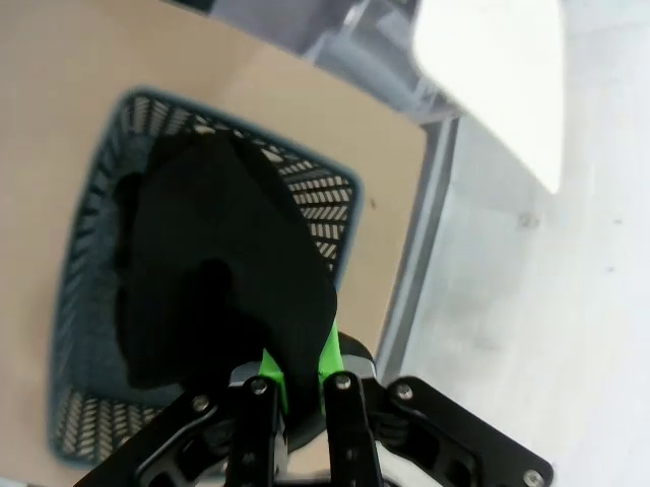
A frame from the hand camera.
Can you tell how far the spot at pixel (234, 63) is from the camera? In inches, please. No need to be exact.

About 15 in

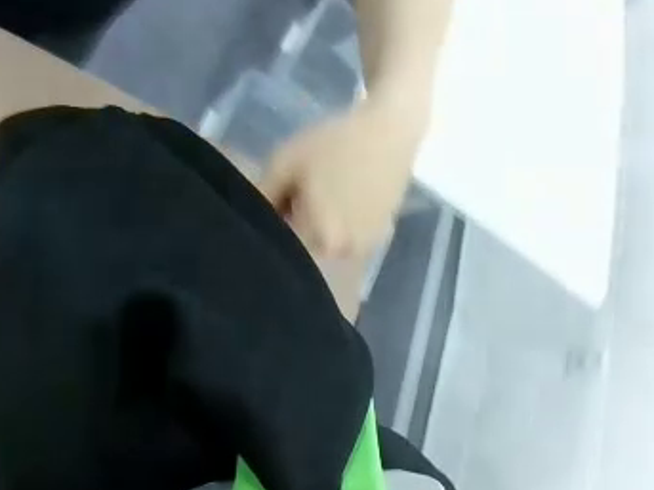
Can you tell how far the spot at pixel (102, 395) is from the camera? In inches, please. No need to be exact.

About 5 in

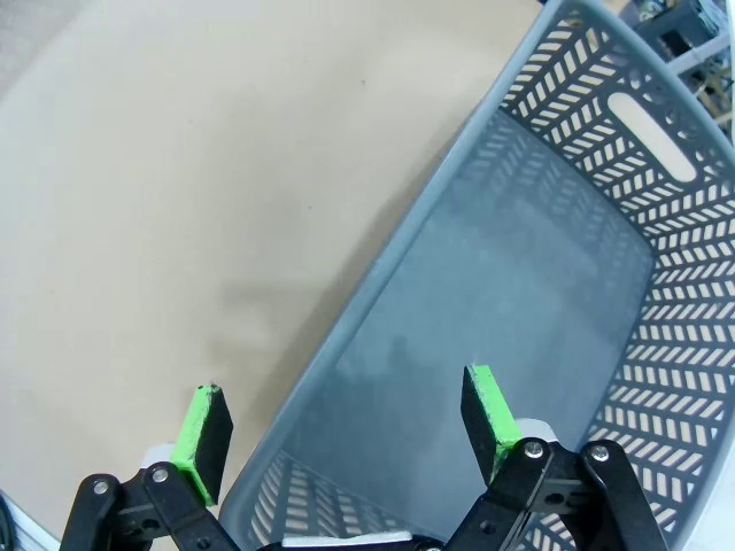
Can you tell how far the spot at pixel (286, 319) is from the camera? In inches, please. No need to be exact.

About 10 in

